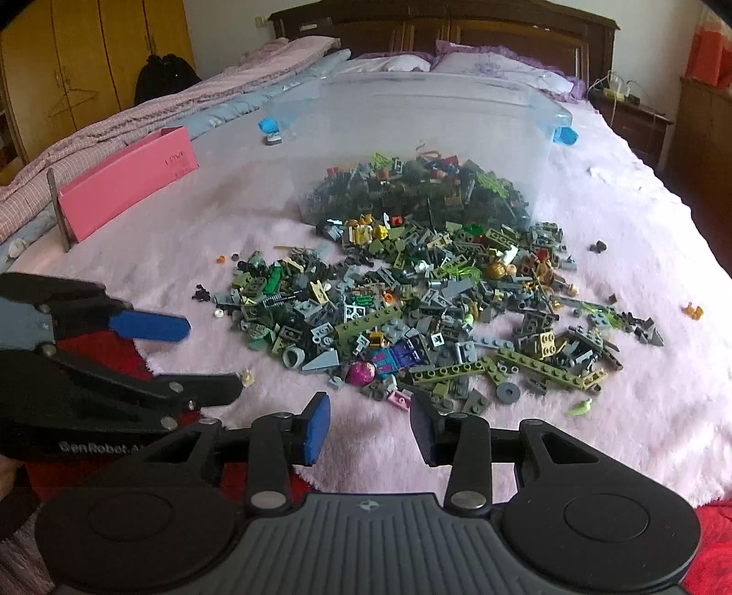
the pink box located at (133,183) vs the point at (127,385) farther	pink box located at (133,183)
straight-line distance the point at (127,385) to the point at (284,60) (cm)	172
camera range to the point at (137,224) (cm)	42
distance between the pink box located at (133,183) and the point at (235,397) (cm)	54
